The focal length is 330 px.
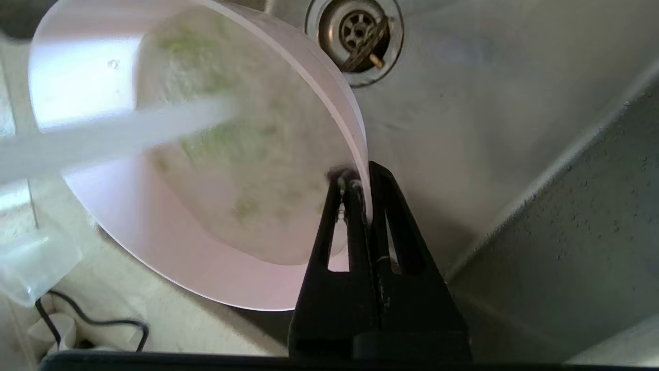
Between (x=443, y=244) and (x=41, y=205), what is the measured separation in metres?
0.48

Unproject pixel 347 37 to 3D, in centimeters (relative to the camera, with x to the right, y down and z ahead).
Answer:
(1.9, -17.6, 39.1)

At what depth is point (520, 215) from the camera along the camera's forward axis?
0.37 m

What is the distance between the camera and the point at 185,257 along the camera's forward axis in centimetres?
19.7

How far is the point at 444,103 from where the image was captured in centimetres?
37.4

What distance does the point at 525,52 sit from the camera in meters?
0.32

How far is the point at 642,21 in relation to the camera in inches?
10.91

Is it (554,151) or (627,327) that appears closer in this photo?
(627,327)

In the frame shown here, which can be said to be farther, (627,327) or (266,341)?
(266,341)

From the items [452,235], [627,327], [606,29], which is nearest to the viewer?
[627,327]

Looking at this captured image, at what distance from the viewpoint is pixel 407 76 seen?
1.247 ft

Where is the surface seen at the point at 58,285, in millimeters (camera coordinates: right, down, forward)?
(-366, 133, 440)

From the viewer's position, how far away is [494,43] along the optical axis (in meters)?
0.33

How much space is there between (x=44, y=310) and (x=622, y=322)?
667 mm

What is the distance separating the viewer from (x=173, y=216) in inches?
8.06

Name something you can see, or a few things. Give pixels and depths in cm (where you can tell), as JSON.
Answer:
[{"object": "pale pink bowl", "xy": [128, 248]}, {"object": "drain", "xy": [355, 28], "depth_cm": 38.4}]

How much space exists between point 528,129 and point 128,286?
1.574ft
